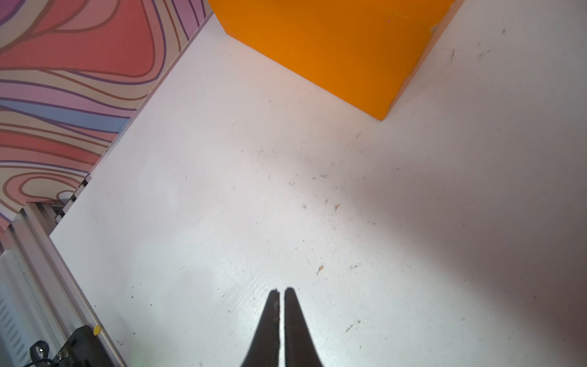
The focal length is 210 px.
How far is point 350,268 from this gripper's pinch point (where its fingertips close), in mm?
137

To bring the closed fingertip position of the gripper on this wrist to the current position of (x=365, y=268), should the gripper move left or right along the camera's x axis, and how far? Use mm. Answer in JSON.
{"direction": "right", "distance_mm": 81}

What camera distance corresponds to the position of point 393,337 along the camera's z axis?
0.19 metres

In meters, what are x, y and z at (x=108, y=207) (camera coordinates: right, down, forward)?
(-0.250, 0.033, 0.292)

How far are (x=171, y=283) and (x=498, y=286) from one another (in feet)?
1.10

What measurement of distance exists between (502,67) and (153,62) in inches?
19.21

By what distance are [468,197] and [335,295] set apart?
15.9 cm

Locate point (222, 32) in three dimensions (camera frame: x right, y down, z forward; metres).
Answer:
(-0.093, -0.210, 0.307)

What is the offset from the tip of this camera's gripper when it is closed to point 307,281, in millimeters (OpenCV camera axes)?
(23, 46, 122)

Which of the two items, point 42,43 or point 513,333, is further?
point 42,43

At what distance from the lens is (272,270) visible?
22.7cm

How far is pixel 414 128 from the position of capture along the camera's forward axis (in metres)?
0.22

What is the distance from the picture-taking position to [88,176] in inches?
12.92

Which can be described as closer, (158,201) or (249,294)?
(249,294)

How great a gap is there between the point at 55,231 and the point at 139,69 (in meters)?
0.27

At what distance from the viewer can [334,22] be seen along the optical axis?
16.4 cm

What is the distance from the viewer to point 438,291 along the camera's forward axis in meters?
0.19

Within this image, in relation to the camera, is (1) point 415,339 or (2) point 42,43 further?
(2) point 42,43

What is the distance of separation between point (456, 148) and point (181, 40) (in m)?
0.46

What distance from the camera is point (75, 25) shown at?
268mm

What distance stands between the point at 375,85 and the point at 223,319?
0.904 feet

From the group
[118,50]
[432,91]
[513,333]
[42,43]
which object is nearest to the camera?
[513,333]

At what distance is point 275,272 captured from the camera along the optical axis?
0.23 m

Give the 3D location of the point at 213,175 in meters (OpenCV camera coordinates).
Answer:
(-0.092, -0.009, 0.265)

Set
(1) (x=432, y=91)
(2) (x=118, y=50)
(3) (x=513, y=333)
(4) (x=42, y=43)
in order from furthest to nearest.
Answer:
(2) (x=118, y=50), (4) (x=42, y=43), (1) (x=432, y=91), (3) (x=513, y=333)

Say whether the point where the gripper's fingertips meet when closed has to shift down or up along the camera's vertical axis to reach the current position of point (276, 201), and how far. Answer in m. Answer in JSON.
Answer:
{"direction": "up", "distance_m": 0.031}

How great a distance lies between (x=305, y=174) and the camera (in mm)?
239
